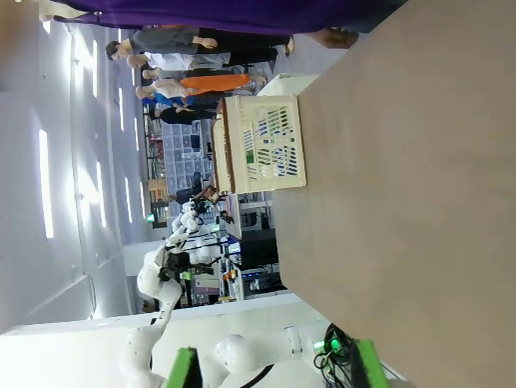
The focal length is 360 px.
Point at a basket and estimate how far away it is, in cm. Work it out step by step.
Position in the image: (268, 146)
Endpoints: (260, 96), (271, 190)
Size in pixels = sqrt((271 - 260)^2 + (190 - 96)^2) = 95 px
True size ≈ 23.3 cm
Distance from the camera = focal length * true size / size in pixels = 360 * 23.3 / 95 = 88.3 cm
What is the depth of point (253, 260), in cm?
311.6
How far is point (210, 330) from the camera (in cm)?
189.7
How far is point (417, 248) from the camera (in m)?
0.48
